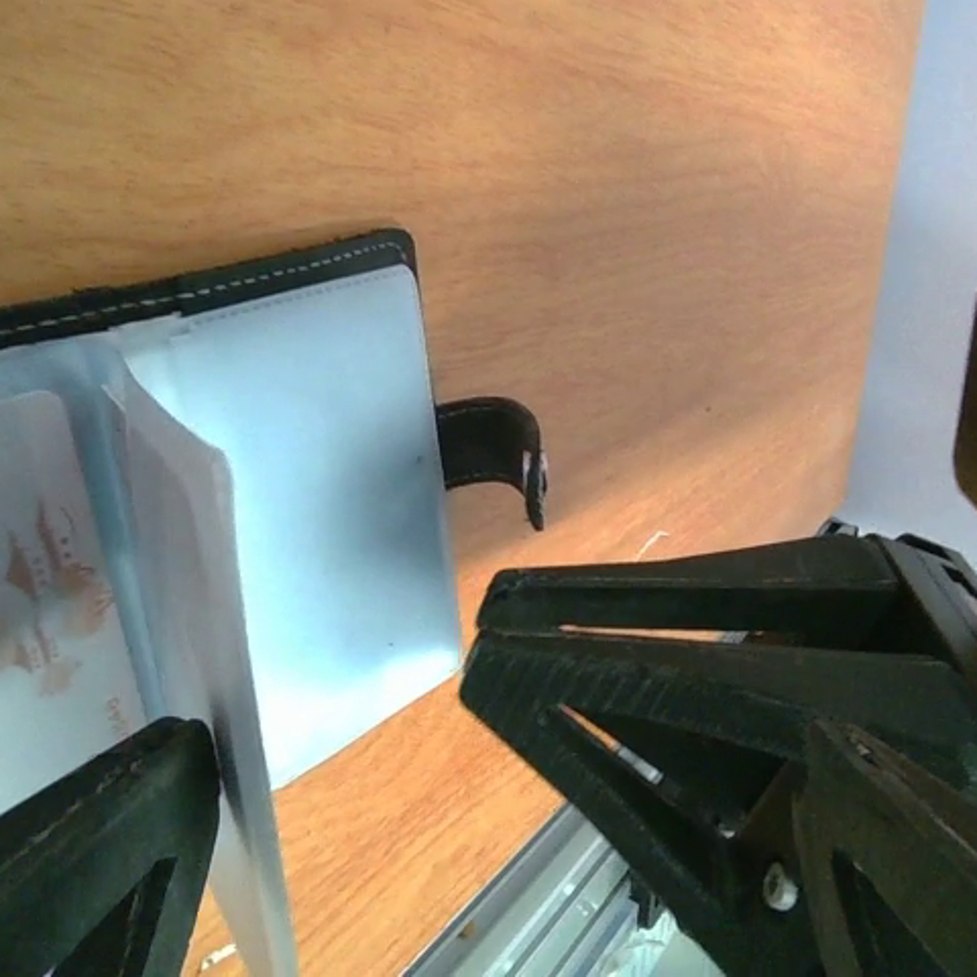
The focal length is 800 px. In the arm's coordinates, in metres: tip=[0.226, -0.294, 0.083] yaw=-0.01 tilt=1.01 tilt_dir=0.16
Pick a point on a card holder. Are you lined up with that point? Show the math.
Card holder: pixel (92, 544)
Spot straight below the gripper: (174, 622)
Error right in the picture ≈ -0.012 m
Error up in the picture ≈ 0.018 m
Picture right, in the arm's axes = (cos(yaw), sin(yaw)) = (cos(-0.01), sin(-0.01)) = (1.000, -0.010)
Picture up, in the arm's axes = (-sin(yaw), cos(yaw)) = (0.010, 1.000)
Move = error right · picture right + error up · picture up = -0.012 · (1.000, -0.010) + 0.018 · (0.010, 1.000) = (-0.012, 0.018) m
New position = tip + move = (0.226, -0.294) + (-0.012, 0.018) = (0.214, -0.276) m
Distance to move = √((-0.012)² + 0.018²) = 0.022 m
Lined up (within 0.02 m)? 0.022 ≥ 0.02, so no
